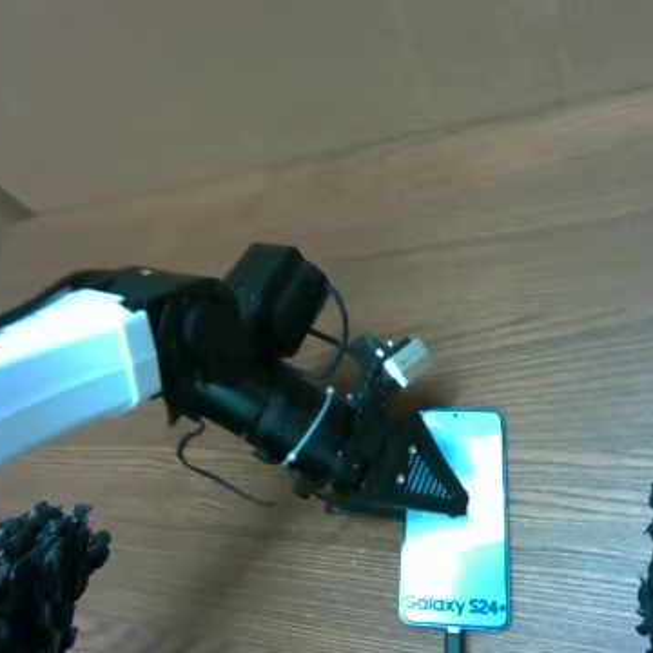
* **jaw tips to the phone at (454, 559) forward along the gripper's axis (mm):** 247
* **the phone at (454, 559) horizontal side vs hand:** right
